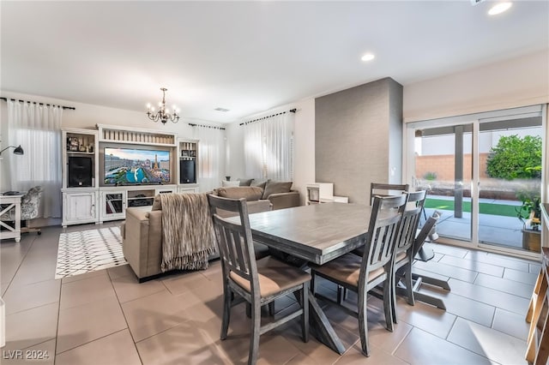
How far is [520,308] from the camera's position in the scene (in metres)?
1.94

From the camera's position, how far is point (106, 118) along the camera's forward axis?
5.38 m

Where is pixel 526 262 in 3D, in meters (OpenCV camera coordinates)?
(3.15, 1.00, 2.93)

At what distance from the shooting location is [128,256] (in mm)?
2689

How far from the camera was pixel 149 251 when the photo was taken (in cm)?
240

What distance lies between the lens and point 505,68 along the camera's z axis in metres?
3.14

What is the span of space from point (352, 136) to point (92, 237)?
4.78 meters

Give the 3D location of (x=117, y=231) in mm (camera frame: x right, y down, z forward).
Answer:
(-2927, 917, 4348)

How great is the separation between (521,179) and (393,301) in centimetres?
306

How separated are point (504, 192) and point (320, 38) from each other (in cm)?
335

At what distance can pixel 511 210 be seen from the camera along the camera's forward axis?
3361 millimetres

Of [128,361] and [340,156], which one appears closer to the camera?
[128,361]

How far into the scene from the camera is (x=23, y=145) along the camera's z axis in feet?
14.6

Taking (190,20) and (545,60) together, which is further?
(545,60)

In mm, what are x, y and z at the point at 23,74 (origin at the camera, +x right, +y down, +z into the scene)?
(-3864, -1658, 3602)

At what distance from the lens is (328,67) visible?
3.37m

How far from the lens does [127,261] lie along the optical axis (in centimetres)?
286

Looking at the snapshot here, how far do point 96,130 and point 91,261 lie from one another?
3.36 m

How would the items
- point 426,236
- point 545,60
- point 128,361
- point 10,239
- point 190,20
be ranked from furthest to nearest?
point 10,239
point 545,60
point 190,20
point 426,236
point 128,361

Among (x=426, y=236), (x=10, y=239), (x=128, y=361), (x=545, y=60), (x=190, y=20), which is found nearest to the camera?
(x=128, y=361)

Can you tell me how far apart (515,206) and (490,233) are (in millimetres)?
571

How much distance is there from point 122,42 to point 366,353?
373 cm

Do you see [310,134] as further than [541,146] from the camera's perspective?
Yes
